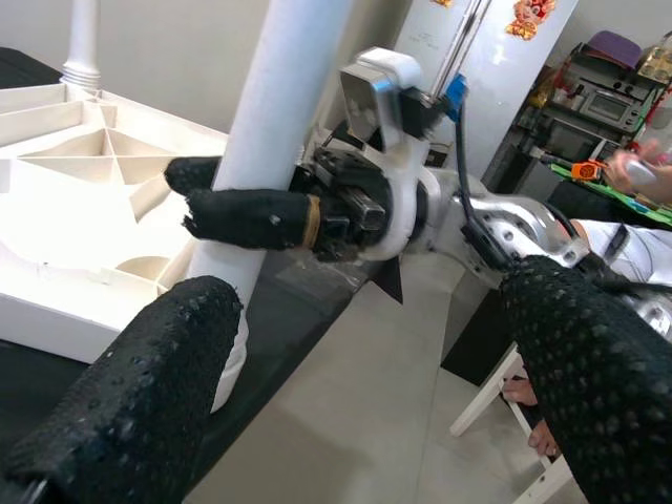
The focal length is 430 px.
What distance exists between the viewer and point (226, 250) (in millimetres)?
231

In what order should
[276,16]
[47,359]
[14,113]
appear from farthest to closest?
[14,113] > [47,359] > [276,16]

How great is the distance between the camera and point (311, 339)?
414 millimetres

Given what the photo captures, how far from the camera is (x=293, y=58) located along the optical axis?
0.20 metres

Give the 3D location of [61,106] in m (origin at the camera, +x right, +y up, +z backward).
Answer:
(-0.360, 0.187, -0.548)

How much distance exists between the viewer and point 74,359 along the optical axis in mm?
284

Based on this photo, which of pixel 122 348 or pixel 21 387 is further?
pixel 21 387

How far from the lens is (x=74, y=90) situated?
61.5cm

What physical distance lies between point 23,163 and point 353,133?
316mm

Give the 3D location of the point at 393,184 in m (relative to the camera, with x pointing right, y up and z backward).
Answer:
(0.031, 0.039, -0.249)

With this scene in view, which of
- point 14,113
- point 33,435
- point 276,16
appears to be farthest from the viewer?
point 14,113

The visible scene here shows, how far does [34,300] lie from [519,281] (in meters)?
0.29

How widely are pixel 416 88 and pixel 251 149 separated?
0.298ft

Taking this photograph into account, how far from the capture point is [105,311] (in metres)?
0.29

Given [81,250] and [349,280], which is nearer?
[81,250]

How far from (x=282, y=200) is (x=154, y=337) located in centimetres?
15.4

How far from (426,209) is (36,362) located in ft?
0.88

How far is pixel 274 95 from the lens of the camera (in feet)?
0.68

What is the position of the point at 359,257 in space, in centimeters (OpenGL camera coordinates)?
(1.2, -0.4, -26.6)

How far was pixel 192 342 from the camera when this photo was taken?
0.07 m

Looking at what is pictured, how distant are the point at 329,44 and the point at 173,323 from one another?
174mm

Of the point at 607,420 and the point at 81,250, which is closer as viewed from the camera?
the point at 607,420

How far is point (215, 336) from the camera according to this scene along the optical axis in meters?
0.09
